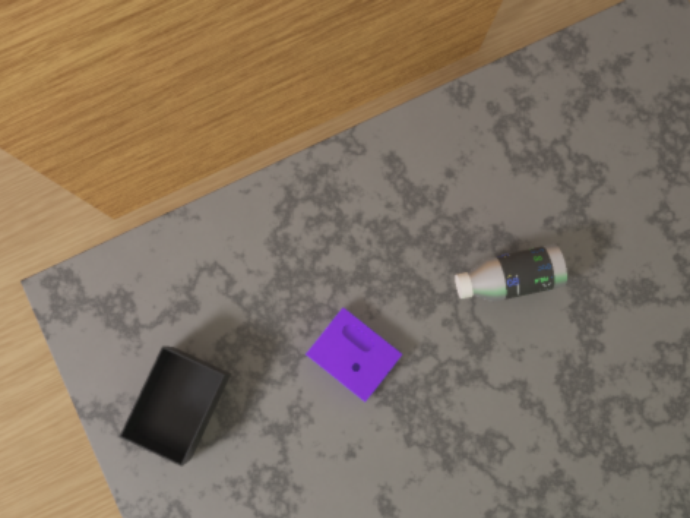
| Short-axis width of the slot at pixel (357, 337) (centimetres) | 1.8 |
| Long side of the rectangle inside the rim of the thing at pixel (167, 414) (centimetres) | 10.9 |
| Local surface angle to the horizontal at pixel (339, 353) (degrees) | 0 |
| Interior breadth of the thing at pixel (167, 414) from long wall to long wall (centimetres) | 7.6 |
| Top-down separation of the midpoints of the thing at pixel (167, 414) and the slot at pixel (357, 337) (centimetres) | 22.8 |
